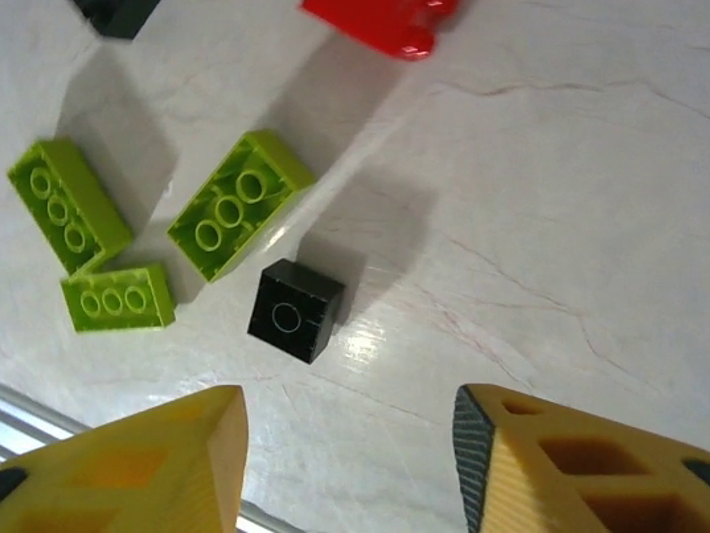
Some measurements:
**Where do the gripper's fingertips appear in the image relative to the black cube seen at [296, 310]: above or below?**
Below

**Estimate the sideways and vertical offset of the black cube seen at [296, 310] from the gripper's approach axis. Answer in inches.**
0.8in to the left, then 2.2in down

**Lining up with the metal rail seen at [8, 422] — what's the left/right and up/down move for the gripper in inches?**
9.0in to the left, then 8.1in down

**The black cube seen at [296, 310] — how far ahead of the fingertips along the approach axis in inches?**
4.2in

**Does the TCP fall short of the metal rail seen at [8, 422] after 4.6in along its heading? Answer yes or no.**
Yes

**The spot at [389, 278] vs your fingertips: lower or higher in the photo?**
Higher

